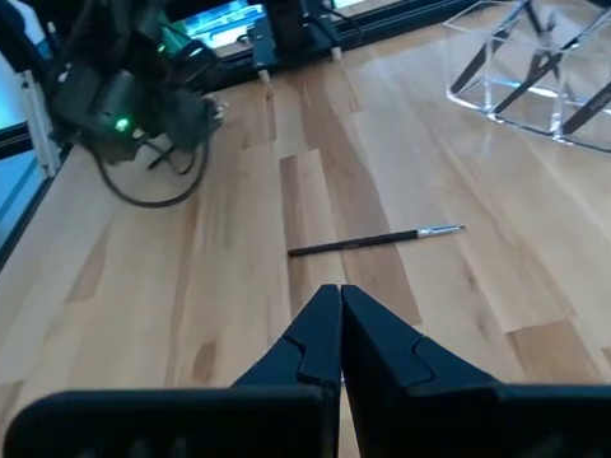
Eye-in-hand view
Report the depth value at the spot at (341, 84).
52.5 cm.
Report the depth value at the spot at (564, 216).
29.5 cm.
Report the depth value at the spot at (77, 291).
37.9 cm.
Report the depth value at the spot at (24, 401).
30.6 cm.
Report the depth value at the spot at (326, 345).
7.1 cm.
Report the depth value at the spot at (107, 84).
33.2 cm.
